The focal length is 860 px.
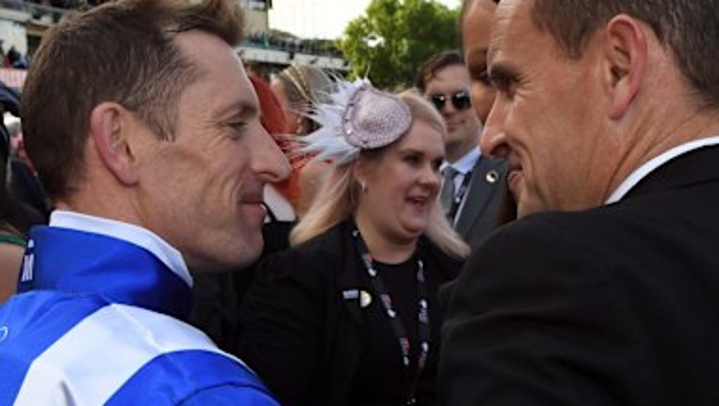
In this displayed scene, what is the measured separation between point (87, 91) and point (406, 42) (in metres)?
62.3

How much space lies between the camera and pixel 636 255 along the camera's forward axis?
1045mm

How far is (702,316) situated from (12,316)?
1080mm

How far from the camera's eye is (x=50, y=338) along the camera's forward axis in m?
1.35

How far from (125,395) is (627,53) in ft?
2.85

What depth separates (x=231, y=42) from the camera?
73.9 inches

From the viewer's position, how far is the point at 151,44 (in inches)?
67.6

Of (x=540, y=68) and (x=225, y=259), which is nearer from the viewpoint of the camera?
(x=540, y=68)

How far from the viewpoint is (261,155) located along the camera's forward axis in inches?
71.2

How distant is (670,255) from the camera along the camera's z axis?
105 centimetres

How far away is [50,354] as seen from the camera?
1.32m

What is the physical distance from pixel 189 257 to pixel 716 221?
105 centimetres

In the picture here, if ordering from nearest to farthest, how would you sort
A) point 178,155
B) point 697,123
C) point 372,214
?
point 697,123
point 178,155
point 372,214

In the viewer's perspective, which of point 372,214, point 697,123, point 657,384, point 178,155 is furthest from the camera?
point 372,214

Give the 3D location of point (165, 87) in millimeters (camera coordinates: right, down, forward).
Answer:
(-372, -222, 1701)

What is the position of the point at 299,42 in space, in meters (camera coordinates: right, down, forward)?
(-4.20, -11.34, 61.59)

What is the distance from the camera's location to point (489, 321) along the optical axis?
106cm

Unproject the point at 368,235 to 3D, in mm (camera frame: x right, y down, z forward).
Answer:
(40, 127, 3408)

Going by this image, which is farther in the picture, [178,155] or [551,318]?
[178,155]

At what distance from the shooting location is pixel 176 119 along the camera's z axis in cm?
170

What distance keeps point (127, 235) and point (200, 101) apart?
0.32 meters

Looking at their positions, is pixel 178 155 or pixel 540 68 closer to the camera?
pixel 540 68

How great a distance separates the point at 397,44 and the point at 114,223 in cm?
6300
